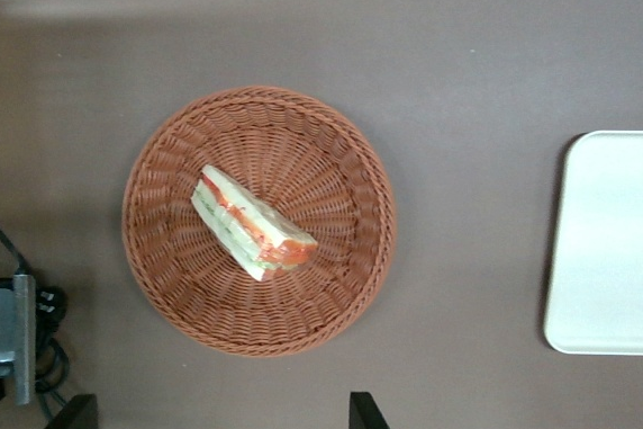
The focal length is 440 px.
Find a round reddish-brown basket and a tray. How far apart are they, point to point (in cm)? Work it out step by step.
Round reddish-brown basket: pixel (363, 166), depth ≈ 45.2 cm
Tray: pixel (603, 242), depth ≈ 50.7 cm
Offset across the image ≈ 30.2 cm
Depth offset = 50.7 − 45.2 = 5.5 cm
Straight-line distance = √(offset across the image² + depth offset²) = √(30.2² + 5.5²) = 30.7 cm
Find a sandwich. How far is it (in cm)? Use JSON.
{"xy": [252, 223], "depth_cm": 41.3}
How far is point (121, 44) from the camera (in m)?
0.49
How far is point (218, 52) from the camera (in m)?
0.49
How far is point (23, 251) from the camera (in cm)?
54.3
